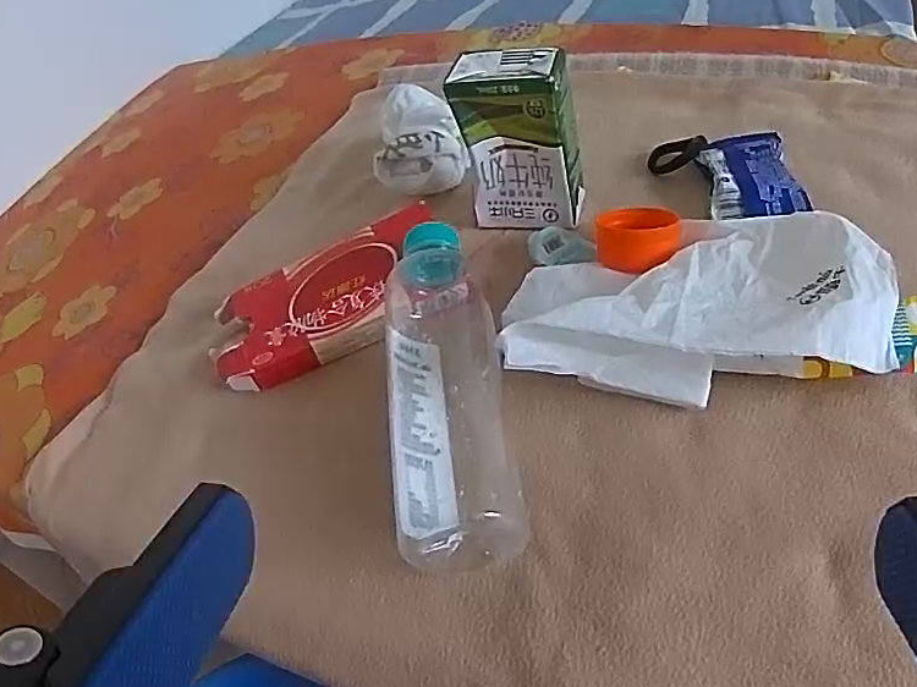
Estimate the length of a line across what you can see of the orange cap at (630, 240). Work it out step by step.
Real size ~ 4.6 cm
Endpoints: (596, 240), (681, 240)
Size in pixels = 681 - 596 = 85 px
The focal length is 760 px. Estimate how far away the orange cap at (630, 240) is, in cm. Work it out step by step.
Distance = focal length * real size / size in pixels = 760 * 4.6 / 85 = 41.1 cm
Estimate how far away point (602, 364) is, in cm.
33.5
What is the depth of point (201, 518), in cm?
9.3
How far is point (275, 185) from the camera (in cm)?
61.2
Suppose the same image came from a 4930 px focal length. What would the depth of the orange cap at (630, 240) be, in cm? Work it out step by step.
Distance = focal length * real size / size in pixels = 4930 * 4.6 / 85 = 266.8 cm
